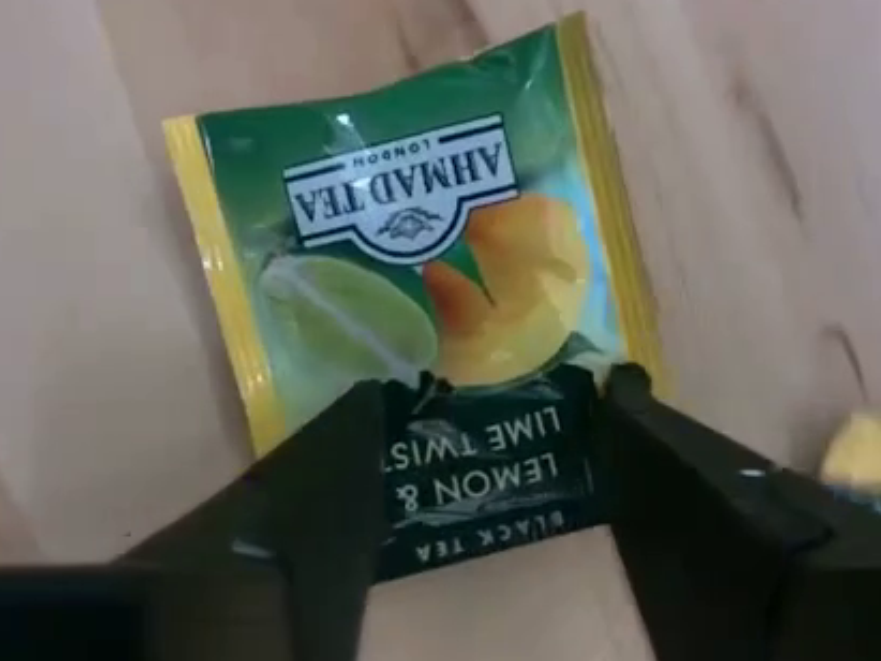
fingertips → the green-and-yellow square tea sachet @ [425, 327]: 0.022 metres
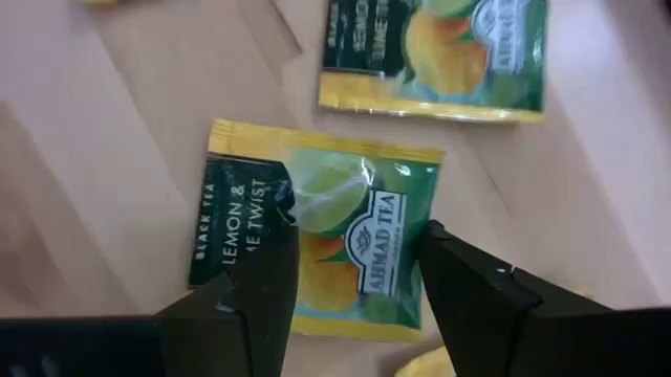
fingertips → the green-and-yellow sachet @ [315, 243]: 0.017 metres
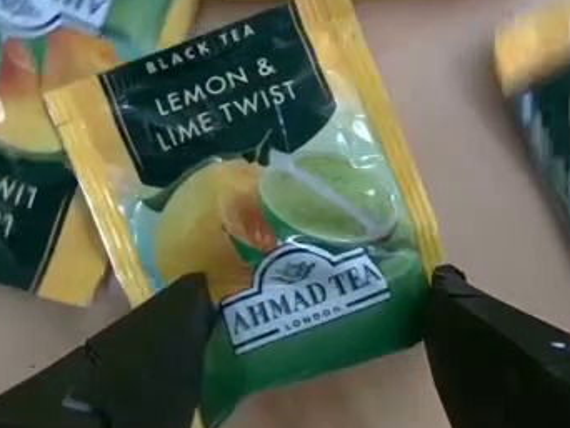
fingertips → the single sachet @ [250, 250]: 0.020 metres
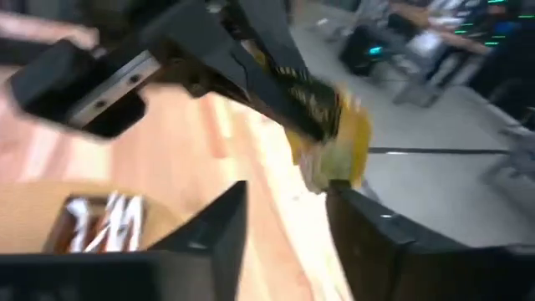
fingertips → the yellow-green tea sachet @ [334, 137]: 0.028 metres
